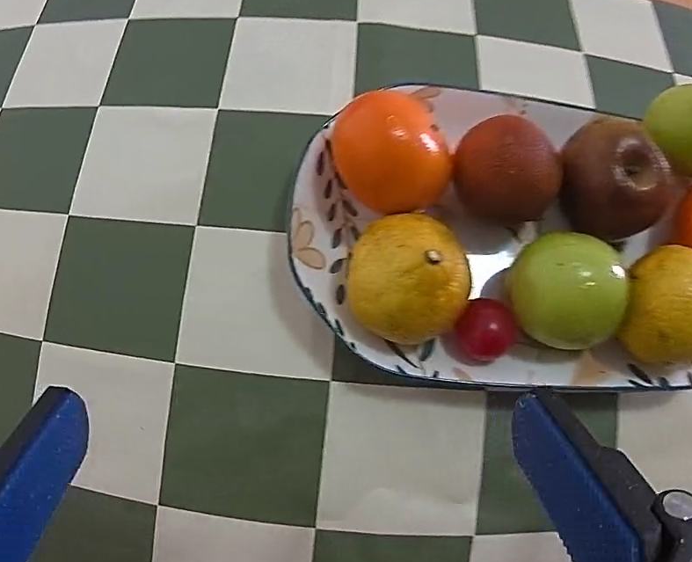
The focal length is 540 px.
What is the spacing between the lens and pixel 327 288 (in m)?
0.25

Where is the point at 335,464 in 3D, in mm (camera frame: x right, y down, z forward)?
(-4, 90, 254)

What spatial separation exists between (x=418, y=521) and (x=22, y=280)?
25.2cm

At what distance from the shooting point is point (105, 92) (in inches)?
11.96

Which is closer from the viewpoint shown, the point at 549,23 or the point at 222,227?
the point at 222,227

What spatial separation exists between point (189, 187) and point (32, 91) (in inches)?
5.68

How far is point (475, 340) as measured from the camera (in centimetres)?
24.1

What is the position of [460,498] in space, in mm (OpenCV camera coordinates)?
(58, 109, 251)

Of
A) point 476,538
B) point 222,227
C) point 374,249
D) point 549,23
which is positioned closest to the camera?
point 374,249

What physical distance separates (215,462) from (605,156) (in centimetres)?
24.2

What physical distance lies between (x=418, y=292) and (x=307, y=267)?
0.06m

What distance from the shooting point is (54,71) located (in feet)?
1.01

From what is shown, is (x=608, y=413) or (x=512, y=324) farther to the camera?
(x=608, y=413)

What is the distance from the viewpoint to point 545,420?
0.339 feet

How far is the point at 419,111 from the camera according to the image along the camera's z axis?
24.0 cm

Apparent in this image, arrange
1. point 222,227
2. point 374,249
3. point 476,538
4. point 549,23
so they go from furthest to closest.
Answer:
point 549,23 > point 222,227 > point 476,538 > point 374,249

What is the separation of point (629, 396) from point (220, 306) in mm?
229

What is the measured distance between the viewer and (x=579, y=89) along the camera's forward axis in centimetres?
31.7

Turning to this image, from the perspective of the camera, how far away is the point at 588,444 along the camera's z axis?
0.09m

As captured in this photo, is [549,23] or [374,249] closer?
[374,249]

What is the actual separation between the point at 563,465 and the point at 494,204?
0.567 ft

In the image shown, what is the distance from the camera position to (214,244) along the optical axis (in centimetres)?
28.1

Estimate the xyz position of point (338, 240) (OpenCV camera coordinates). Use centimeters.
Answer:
(-0.4, -2.0, 26.8)
